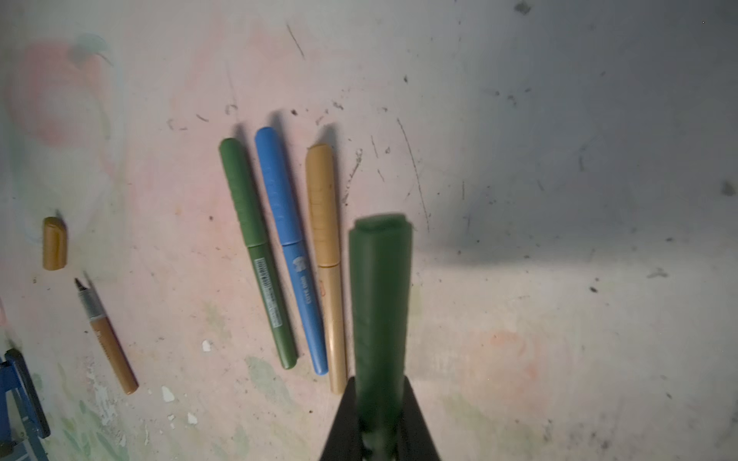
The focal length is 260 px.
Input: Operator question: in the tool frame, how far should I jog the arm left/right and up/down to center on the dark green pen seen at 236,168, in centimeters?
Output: 8.0 to the left / 5.5 up
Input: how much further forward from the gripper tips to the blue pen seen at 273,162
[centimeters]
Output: 8.0
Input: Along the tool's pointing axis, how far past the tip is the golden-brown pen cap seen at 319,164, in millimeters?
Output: 68
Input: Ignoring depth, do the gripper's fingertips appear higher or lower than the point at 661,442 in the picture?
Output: Higher
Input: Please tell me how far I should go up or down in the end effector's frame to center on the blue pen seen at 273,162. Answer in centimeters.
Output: 6.0 up
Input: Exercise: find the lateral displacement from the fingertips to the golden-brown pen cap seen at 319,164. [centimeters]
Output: 2.8 to the left
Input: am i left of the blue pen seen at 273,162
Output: No
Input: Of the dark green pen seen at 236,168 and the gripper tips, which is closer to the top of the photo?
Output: The dark green pen seen at 236,168
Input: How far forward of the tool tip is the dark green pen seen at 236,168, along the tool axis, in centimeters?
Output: 8.9
